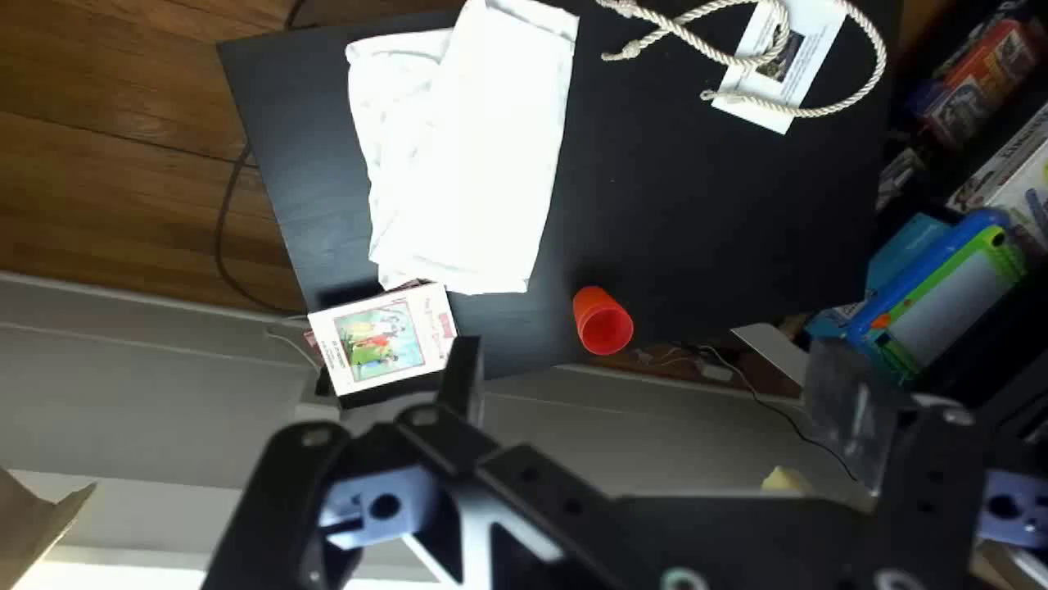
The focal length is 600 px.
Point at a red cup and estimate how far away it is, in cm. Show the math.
Location: (602, 318)
Edges: (577, 292), (620, 349)
Span in pixels = √((620 − 577)² + (349 − 292)²) = 71 px
True span ≈ 11.0 cm
Depth = focal length × true span / span in pixels = 600 × 11.0 / 71 = 93.0 cm
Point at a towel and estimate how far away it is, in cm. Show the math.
Location: (456, 88)
Edges: (361, 147), (559, 147)
Span in pixels = 559 − 361 = 198 px
True span ≈ 26.4 cm
Depth = focal length × true span / span in pixels = 600 × 26.4 / 198 = 80.0 cm
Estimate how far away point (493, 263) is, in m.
0.874
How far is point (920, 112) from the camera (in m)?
1.243
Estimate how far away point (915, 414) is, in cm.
12.3
